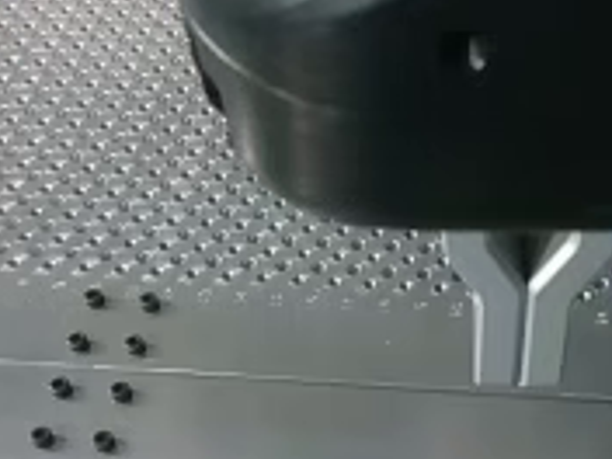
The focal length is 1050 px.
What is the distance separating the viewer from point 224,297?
0.590m

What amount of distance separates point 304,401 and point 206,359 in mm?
59

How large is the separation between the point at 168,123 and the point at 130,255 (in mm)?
115

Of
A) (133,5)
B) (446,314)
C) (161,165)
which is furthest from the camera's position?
(133,5)

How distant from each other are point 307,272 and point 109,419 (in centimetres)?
13.5

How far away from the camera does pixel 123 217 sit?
64.0 centimetres

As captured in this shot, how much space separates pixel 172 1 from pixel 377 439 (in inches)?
16.02

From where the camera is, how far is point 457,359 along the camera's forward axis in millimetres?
545

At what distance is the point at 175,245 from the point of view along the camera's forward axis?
62.2 cm

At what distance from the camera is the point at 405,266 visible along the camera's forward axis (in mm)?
597

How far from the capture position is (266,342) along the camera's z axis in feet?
1.852

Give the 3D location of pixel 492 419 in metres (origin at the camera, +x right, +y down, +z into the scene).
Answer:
(0.093, 0.095, 0.518)

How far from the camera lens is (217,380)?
0.550 meters

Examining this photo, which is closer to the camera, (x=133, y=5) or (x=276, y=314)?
(x=276, y=314)

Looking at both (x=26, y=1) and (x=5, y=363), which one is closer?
(x=5, y=363)

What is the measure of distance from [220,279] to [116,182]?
0.107 meters

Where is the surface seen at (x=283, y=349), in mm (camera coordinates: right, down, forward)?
(-12, 63, 560)

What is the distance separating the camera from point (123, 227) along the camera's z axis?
63.4 cm

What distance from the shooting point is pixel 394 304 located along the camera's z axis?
1.891ft

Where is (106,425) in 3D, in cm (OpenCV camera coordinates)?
(-9.9, 9.8, 53.5)

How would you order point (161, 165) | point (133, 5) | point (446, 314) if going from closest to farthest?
1. point (446, 314)
2. point (161, 165)
3. point (133, 5)

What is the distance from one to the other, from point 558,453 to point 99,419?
22.8 centimetres
